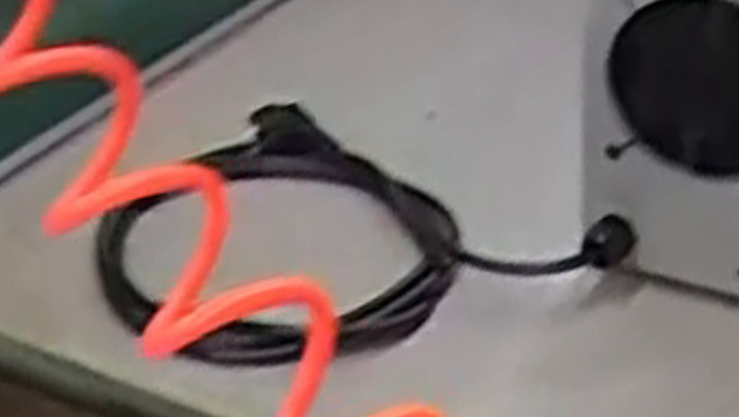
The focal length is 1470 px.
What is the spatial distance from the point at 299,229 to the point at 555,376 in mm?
227

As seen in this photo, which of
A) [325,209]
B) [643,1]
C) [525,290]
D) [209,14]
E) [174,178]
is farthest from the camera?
[209,14]

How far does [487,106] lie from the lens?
87.3 cm

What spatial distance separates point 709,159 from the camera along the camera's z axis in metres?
0.818

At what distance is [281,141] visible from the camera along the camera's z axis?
103.0cm

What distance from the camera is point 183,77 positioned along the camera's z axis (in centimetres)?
117.0

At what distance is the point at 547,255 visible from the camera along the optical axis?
2.953ft

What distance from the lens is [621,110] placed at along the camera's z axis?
809 millimetres

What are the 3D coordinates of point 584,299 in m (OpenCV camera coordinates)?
(0.128, 0.054, 0.892)

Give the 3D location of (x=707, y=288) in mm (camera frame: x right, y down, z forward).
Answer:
(198, 46, 884)

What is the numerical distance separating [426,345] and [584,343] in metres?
0.091

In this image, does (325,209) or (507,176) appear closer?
(507,176)

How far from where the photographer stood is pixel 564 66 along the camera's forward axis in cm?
84.2

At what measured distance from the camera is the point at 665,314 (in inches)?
34.70

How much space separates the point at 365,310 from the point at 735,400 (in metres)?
0.212

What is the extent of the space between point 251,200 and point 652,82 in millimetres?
326

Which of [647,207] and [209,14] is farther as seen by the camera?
[209,14]

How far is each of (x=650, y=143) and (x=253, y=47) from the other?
1.658 ft

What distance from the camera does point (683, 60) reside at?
0.807m

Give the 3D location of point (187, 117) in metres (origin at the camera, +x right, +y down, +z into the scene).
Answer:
(-0.148, -0.074, 1.186)

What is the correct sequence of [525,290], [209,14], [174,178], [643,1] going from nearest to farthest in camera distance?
[174,178] < [643,1] < [525,290] < [209,14]

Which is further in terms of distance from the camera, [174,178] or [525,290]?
[525,290]

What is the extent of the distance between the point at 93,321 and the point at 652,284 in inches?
15.92
